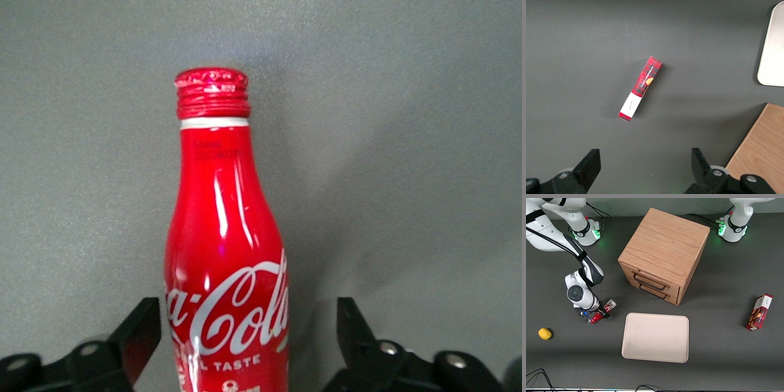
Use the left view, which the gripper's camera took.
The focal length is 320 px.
The bottle at <221, 237> is at a depth of 0.113m.
Looking through the camera, pixel <173, 136> is about 0.149m away.
Seen from the camera, pixel <45, 104> lies at a depth of 0.144m.
From pixel <195, 13> to the bottle at <221, 237> it is 0.102m.
Of pixel <37, 343> and pixel <170, 295>, the camera is farther from pixel <37, 343>.
The distance between the lens and pixel <496, 117> is 0.154m.
Taking depth into account, pixel <173, 136> and pixel <170, 295> are 0.073m apart.
The depth of pixel <195, 13> is 0.141m.
